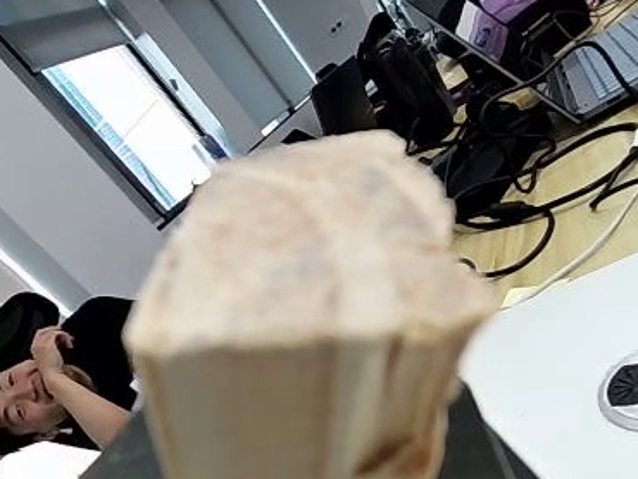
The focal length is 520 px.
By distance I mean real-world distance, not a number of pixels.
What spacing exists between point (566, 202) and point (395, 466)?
0.491 metres

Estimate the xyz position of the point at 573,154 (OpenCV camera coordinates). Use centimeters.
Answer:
(26.3, -8.5, 57.1)

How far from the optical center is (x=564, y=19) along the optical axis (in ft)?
3.314

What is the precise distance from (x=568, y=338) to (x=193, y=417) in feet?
1.048

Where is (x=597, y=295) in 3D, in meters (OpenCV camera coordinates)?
(0.178, 0.037, 0.339)

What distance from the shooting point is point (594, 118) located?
2.008 ft

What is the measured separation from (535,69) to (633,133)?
49.7cm

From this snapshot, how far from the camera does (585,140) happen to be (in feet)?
1.896

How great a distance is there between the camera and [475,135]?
0.766m

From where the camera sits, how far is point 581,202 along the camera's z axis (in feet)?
1.554

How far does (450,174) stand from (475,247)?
200 mm

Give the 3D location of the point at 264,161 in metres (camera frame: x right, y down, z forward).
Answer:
(-0.007, -0.010, 0.072)

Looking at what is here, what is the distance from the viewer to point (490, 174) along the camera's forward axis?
623 mm

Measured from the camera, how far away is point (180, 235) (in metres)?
0.061

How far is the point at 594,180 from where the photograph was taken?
49.5 cm

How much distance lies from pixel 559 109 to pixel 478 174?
0.108 metres

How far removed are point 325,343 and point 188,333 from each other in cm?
1.3

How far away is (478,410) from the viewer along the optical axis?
7.4cm
